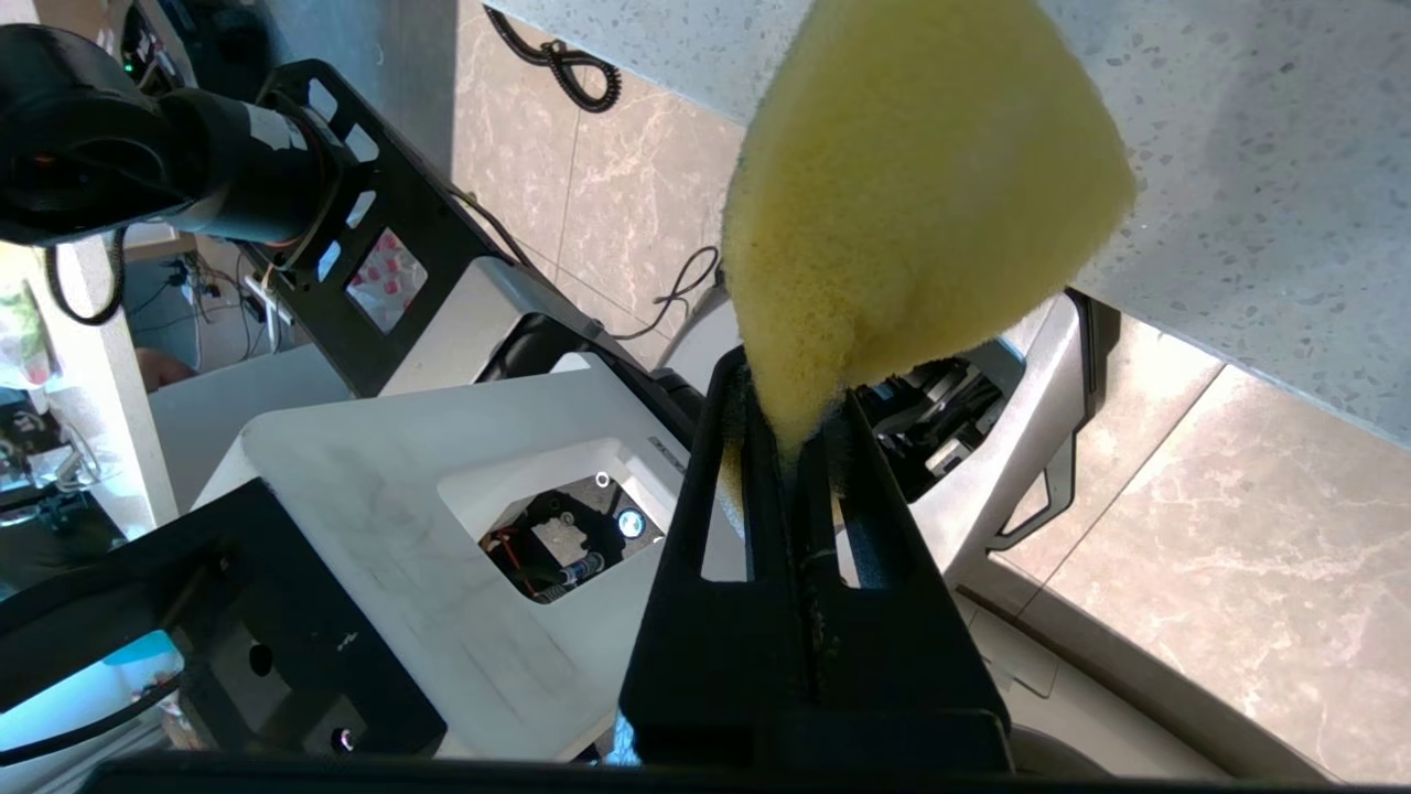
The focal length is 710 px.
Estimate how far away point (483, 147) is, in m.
1.750
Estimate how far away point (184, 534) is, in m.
0.192
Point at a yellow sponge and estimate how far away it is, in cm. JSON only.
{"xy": [933, 191], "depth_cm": 9.9}
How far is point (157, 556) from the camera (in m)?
0.186
